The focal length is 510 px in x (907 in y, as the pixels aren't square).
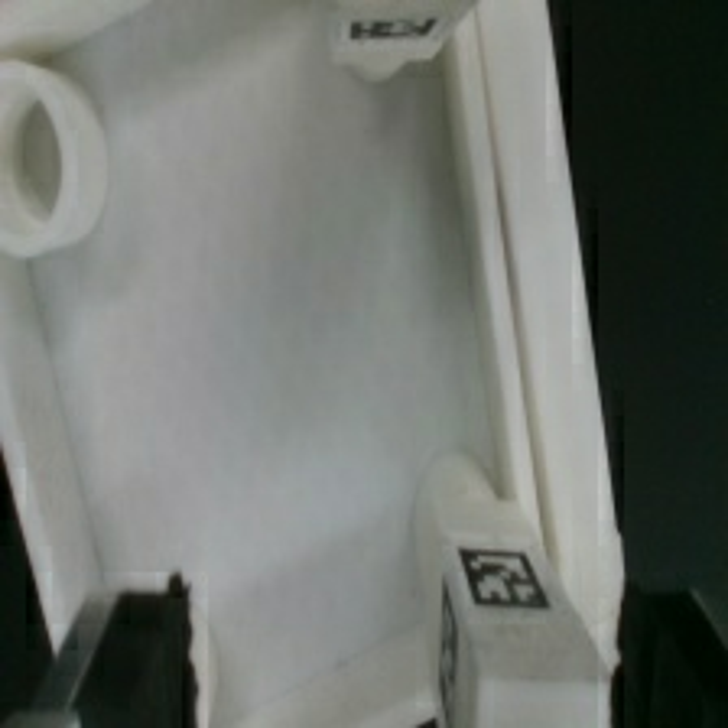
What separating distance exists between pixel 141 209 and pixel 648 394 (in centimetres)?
19.1

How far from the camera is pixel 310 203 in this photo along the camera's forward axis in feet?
0.601

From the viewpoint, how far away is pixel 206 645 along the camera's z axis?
0.634 ft

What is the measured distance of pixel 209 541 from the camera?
0.642ft

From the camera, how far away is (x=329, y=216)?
18.4 cm

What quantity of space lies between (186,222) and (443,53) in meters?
0.095

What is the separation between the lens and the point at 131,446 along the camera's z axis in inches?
7.50

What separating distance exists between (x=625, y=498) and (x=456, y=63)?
0.387 ft

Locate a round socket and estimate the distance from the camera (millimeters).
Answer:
[40,147], 177 millimeters

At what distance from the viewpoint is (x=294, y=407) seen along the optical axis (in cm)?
19.1

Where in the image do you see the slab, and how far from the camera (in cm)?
(294, 359), 18.9 cm

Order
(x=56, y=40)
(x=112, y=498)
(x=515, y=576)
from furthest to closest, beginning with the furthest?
(x=112, y=498) > (x=56, y=40) > (x=515, y=576)

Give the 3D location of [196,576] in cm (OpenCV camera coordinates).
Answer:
(-6.6, 4.7, 19.7)

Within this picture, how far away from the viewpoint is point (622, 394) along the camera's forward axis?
7.75 inches

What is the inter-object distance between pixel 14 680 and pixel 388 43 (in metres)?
0.196

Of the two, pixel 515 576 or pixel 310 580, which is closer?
pixel 515 576

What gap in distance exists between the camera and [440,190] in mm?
184

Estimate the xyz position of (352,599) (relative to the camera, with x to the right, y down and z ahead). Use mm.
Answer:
(-6, 53, 200)

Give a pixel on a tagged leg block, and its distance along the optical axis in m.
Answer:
[495, 602], 0.133 m

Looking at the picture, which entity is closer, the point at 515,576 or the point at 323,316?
the point at 515,576
